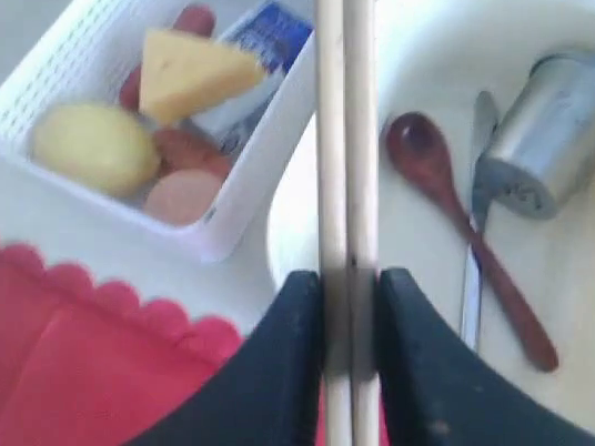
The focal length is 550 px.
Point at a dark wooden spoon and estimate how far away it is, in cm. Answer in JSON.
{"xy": [415, 143], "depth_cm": 37.2}
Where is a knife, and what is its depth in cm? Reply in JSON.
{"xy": [484, 107], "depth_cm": 40.0}
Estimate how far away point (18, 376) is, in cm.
32.2
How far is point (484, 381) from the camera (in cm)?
7.4
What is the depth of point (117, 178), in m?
0.331
